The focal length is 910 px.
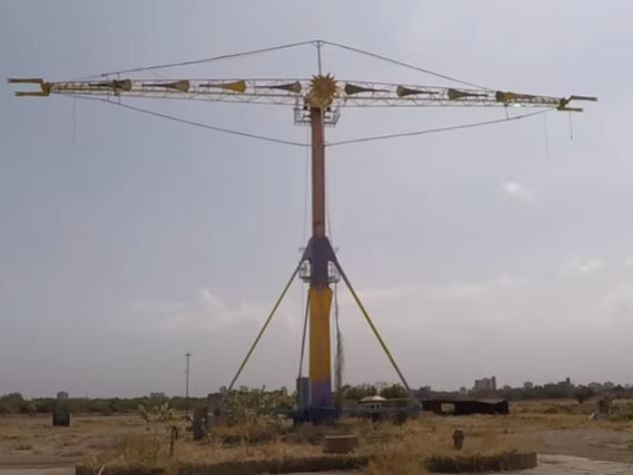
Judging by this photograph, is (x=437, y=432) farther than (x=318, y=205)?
No

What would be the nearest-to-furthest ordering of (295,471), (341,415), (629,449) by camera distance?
1. (295,471)
2. (629,449)
3. (341,415)

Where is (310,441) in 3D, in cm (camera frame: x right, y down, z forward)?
(-21, 773, 3441)

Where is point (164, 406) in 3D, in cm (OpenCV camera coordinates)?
(-455, 506, 2718)

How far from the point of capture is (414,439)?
2828 centimetres

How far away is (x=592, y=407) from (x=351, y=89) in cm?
3626

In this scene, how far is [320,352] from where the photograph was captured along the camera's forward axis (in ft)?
157

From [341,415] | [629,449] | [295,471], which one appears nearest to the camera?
[295,471]

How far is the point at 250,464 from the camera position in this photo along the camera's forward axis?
22798mm

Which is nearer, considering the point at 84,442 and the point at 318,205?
the point at 84,442

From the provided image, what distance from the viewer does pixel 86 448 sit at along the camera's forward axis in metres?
33.4

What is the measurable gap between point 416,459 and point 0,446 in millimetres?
21138

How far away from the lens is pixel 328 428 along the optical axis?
4063 centimetres

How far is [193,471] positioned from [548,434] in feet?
73.2

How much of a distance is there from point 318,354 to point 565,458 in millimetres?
21751

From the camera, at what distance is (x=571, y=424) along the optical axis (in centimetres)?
4769

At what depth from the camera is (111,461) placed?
22.0 m

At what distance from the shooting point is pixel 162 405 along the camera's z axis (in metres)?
27.5

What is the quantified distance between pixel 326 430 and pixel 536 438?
29.3 ft

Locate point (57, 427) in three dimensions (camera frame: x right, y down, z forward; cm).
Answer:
(-1549, 1136, 5414)

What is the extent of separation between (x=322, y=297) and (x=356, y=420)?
663 centimetres

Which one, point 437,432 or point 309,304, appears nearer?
point 437,432

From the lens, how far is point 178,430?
29553 millimetres
